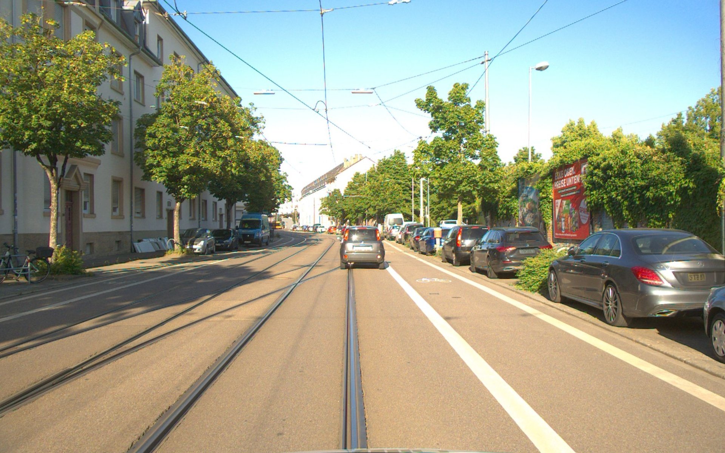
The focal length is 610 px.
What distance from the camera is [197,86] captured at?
102ft

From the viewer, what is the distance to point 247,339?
839 centimetres

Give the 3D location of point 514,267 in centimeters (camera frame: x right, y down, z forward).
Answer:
(408, 120, 1700)

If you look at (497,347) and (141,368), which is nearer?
(141,368)

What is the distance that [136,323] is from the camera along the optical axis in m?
9.94

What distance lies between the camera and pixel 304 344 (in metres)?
8.07

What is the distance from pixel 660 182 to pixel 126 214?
26840 mm

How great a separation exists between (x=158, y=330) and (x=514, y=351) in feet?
17.5

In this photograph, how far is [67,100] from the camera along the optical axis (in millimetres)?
17127

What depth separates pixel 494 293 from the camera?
14050mm

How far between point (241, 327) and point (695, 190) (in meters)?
10.4

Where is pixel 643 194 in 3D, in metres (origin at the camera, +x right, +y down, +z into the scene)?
(7.29, -0.70, 16.19)

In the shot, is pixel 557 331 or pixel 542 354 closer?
pixel 542 354

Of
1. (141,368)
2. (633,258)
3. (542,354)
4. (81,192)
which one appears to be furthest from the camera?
(81,192)

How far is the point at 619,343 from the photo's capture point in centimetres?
815

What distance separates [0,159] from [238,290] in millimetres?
11906

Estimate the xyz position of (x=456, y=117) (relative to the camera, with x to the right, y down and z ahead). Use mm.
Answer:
(4015, -4597, 27806)

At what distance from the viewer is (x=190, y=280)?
59.4 ft

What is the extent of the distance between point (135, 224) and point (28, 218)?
11.5 m

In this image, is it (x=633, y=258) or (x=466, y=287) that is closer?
(x=633, y=258)

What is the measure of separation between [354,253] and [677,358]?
566 inches

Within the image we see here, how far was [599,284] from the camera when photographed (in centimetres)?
1011

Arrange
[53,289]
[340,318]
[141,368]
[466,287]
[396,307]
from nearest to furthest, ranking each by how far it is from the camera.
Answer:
[141,368] < [340,318] < [396,307] < [466,287] < [53,289]
